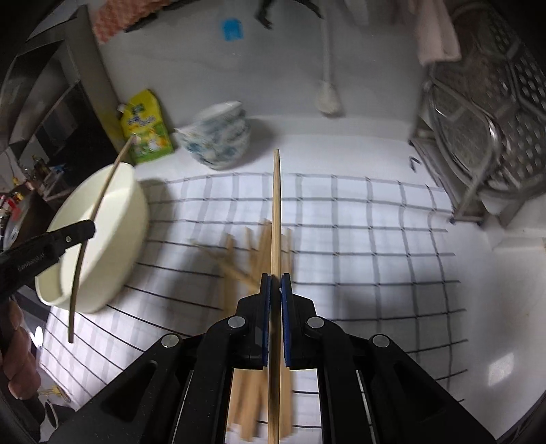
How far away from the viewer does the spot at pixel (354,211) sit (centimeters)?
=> 26.7 centimeters
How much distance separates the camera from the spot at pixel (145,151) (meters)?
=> 0.423 meters
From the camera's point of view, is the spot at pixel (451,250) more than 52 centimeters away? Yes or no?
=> No
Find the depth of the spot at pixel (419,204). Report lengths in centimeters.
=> 22.9 centimeters
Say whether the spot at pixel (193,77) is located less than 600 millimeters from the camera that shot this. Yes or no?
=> Yes
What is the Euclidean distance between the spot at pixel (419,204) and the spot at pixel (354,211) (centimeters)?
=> 9.4 centimeters
